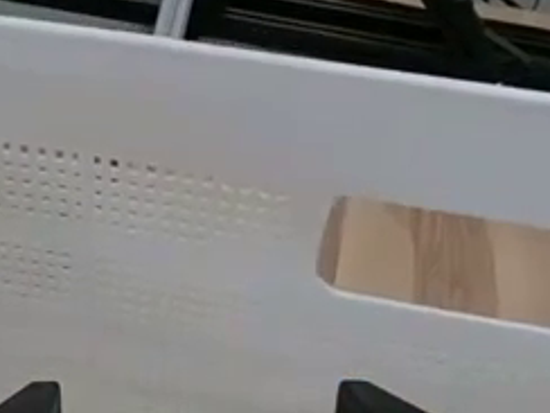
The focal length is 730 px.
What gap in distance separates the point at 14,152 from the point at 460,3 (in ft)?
1.684

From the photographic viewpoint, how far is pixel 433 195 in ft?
0.515

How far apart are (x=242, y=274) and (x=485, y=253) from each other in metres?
0.345

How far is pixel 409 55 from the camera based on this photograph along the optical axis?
0.637 metres

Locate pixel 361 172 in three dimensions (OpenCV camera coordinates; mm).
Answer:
(16, -6, 155)

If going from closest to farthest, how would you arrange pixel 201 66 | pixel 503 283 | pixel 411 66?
pixel 201 66
pixel 503 283
pixel 411 66

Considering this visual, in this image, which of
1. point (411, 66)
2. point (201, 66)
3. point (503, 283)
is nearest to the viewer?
point (201, 66)

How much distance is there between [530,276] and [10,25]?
15.70 inches

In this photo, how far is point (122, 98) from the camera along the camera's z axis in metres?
0.148

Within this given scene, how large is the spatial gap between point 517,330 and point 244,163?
0.073 metres

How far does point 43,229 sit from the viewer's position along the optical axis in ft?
0.538

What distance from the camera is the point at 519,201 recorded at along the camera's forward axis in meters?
0.156

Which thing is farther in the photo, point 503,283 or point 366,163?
point 503,283

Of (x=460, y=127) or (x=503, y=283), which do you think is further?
(x=503, y=283)

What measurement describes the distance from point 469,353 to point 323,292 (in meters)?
0.037

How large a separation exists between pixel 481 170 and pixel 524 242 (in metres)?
0.367

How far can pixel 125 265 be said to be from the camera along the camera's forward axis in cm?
16.9

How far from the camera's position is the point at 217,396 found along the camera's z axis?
190 mm

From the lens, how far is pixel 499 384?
183mm

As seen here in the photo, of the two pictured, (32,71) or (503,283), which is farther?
(503,283)

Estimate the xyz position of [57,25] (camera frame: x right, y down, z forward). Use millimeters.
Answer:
(-43, -35, 142)

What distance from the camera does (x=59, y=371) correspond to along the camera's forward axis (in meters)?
0.187

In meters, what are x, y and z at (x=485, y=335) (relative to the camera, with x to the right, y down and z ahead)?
(0.046, 0.029, 0.175)
